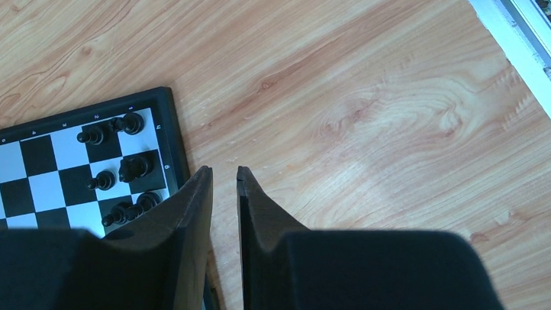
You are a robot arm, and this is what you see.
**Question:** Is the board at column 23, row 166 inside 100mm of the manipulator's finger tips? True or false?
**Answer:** false

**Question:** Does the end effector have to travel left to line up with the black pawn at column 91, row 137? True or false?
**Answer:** true

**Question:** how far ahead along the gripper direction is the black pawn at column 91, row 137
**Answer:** approx. 82mm

